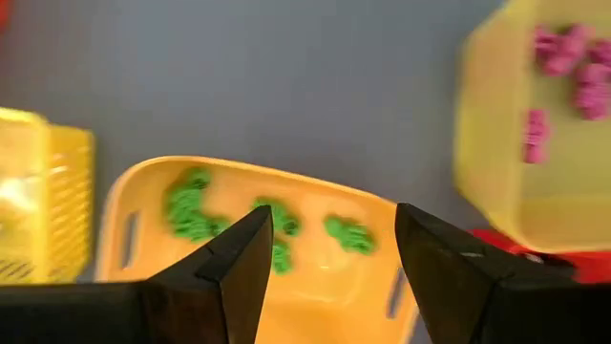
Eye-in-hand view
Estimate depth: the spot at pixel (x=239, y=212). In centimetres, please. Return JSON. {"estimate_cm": 20.1}
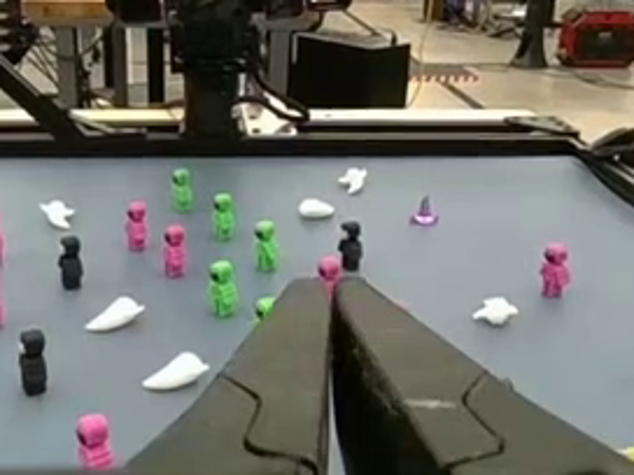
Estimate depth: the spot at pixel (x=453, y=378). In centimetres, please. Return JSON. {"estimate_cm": 7.7}
